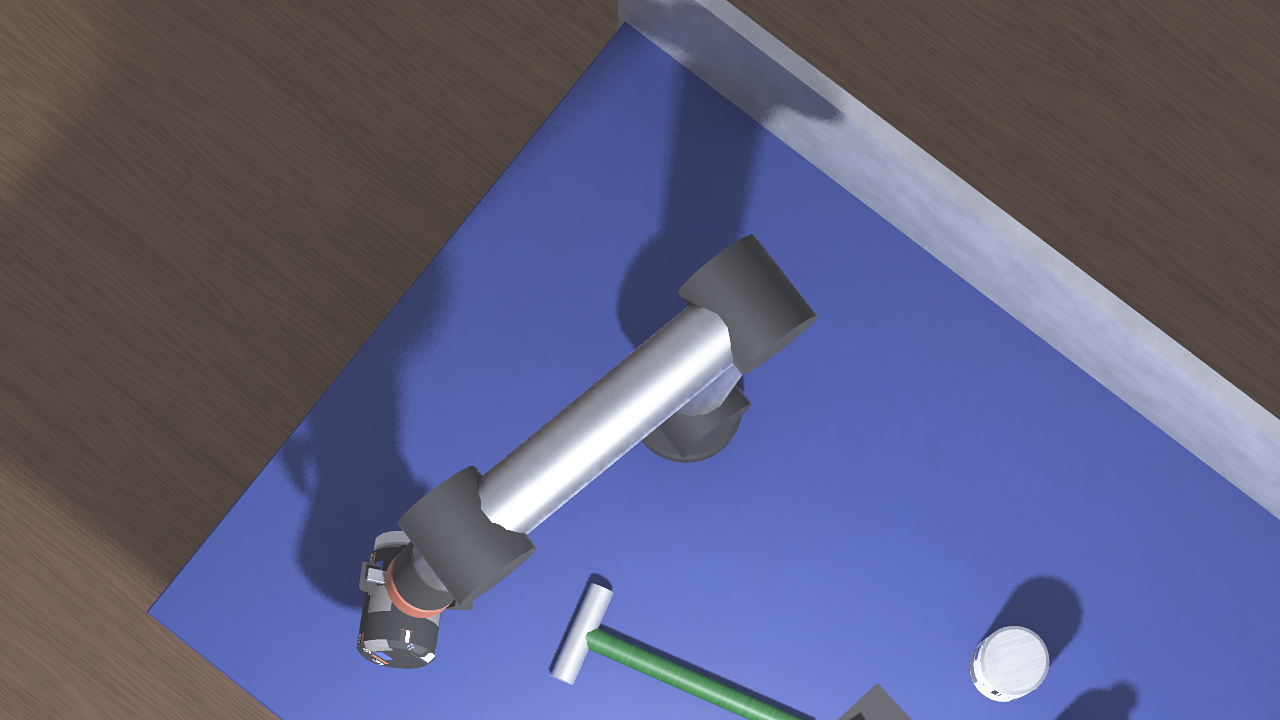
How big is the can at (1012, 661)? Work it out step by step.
True span ≈ 8.7 cm
Opposite edges: (976, 685), (1042, 642)
Span in the image = √((1042 − 976)² + (685 − 642)²) = 79 px
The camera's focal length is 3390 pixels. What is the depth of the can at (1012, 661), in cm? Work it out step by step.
Depth = focal length × true span ÷ span in the image = 3390 × 8.7 ÷ 79 = 373.3 cm
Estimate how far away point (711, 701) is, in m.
3.69
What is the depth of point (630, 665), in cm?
369.6
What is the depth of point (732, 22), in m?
3.54
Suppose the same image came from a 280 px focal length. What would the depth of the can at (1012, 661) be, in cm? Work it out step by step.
Depth = focal length × true span ÷ span in the image = 280 × 8.7 ÷ 79 = 30.8 cm
